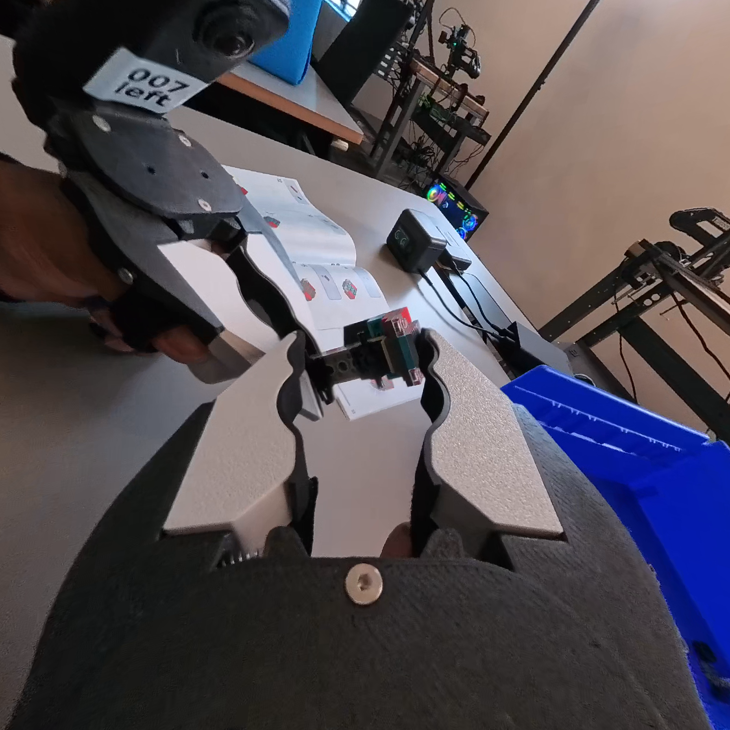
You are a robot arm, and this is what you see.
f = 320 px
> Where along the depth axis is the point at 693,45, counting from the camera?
Approximately 1813 millimeters
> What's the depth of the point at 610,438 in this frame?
Approximately 310 millimeters
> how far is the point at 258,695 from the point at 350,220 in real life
Approximately 519 millimeters
